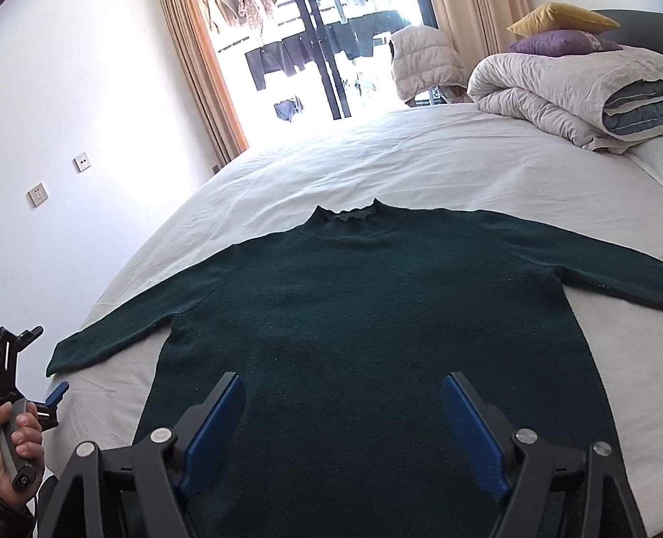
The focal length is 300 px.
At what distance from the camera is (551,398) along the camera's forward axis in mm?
173

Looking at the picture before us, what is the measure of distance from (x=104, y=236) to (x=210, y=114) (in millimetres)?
1444

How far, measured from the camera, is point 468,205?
45.4 cm

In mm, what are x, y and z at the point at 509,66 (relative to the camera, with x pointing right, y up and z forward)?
(668, 802, 793)

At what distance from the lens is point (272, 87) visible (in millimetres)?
3153

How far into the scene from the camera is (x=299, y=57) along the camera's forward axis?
2.872 meters

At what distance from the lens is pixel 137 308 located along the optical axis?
1.473ft

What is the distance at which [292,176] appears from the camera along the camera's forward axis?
0.777 meters

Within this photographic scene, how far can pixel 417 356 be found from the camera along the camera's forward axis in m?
0.248

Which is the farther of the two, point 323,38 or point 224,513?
point 323,38

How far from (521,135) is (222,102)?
2.224 m

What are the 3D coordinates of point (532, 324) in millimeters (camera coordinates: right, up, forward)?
(192, -50, 235)

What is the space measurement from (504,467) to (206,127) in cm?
274.8

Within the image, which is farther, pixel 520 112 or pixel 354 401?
pixel 520 112

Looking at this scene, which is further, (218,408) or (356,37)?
(356,37)

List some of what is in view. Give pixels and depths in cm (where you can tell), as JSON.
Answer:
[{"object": "folded duvet", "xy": [584, 89]}, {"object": "dark green sweater", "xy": [365, 326], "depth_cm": 29.3}]

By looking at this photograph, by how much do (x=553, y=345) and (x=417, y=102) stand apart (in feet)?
7.239

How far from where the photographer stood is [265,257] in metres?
0.451
